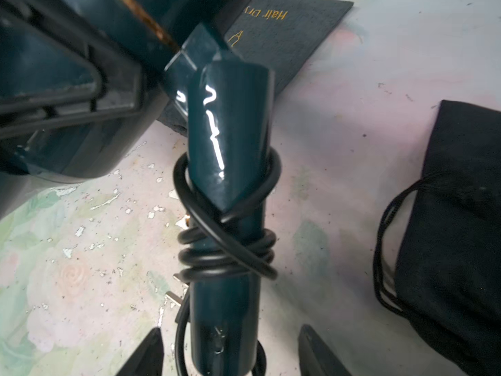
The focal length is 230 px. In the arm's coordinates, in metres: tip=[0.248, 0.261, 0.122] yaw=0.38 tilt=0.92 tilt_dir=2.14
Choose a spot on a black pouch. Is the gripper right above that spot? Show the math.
Black pouch: pixel (471, 295)
Spot straight below the gripper: (226, 335)
Error right in the picture ≈ 0.112 m
Error up in the picture ≈ 0.017 m
Picture right, in the arm's axes = (cos(yaw), sin(yaw)) = (cos(0.38), sin(0.38)) = (0.929, 0.371)
Picture up, in the arm's axes = (-sin(yaw), cos(yaw)) = (-0.371, 0.929)
Move = error right * picture right + error up * picture up = 0.112 * (0.929, 0.371) + 0.017 * (-0.371, 0.929) = (0.098, 0.057) m
New position = tip + move = (0.248, 0.261) + (0.098, 0.057) = (0.346, 0.318) m
Distance to move = sqrt(0.098^2 + 0.057^2) = 0.113 m
Lined up (within 0.02 m)? 0.113 >= 0.02, so no
